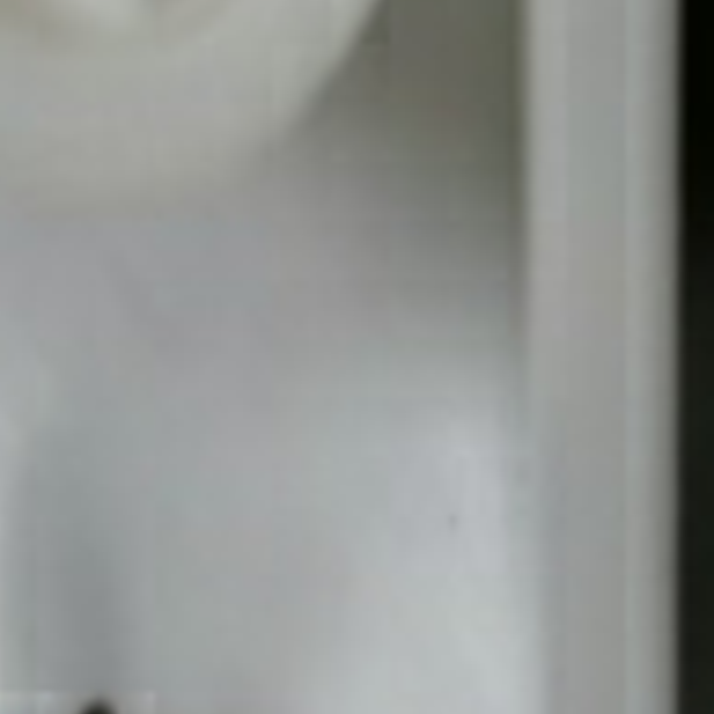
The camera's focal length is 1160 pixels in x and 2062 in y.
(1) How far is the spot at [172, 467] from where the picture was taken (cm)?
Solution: About 9.3 centimeters from the camera.
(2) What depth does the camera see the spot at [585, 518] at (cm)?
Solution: Close to 9.1 centimeters.
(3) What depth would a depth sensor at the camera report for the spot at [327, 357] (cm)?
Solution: It's about 8.9 centimeters away.
